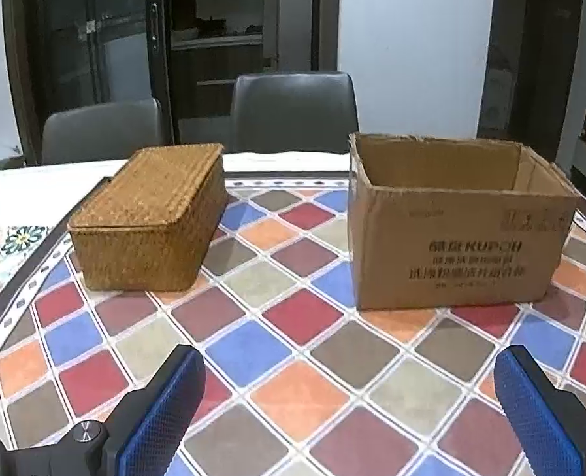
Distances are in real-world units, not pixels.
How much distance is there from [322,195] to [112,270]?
0.365 metres

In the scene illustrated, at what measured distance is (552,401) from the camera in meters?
0.075

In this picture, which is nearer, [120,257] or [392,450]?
[392,450]

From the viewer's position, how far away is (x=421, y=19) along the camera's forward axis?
1295 millimetres

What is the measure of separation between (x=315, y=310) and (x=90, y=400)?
0.851 ft

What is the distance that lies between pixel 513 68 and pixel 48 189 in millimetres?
3743

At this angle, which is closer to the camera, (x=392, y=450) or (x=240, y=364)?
(x=392, y=450)

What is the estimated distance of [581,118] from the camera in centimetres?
211.8

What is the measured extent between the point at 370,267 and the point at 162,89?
1.534 meters

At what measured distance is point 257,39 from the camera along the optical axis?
10.288ft

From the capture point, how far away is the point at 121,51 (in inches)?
61.47

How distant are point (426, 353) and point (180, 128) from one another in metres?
3.464

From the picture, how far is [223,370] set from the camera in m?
0.370

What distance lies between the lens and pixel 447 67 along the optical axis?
1383 millimetres

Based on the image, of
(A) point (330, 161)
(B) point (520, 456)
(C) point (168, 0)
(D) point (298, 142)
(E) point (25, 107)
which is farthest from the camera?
(E) point (25, 107)

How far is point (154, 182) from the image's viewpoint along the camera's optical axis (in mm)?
526

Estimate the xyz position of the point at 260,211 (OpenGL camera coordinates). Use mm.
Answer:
(-51, 41, -630)

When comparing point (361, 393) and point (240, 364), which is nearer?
point (361, 393)

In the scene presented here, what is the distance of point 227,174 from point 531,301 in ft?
1.880

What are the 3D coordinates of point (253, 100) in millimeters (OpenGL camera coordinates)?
(-126, 415, -1169)

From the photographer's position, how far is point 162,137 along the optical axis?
95.2 centimetres

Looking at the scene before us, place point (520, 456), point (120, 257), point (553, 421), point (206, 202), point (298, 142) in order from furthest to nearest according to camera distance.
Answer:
point (298, 142) > point (206, 202) > point (120, 257) > point (520, 456) > point (553, 421)

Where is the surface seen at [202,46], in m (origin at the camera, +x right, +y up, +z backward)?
(-0.847, 1.678, -3.215)
